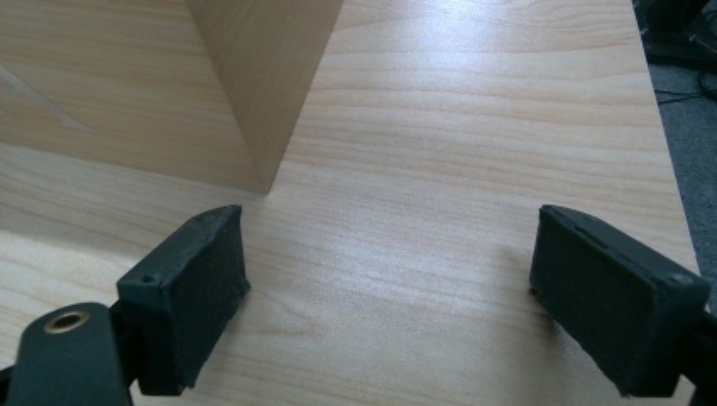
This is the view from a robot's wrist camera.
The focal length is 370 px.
- Need to know the nearer one: pixel column 653, row 303 or pixel column 48, row 100.
= pixel column 653, row 303
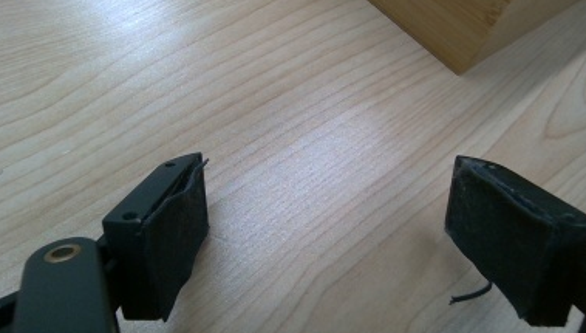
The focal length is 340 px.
- Need to know the nearer one: pixel column 535, row 120 or pixel column 342, row 186.
= pixel column 342, row 186
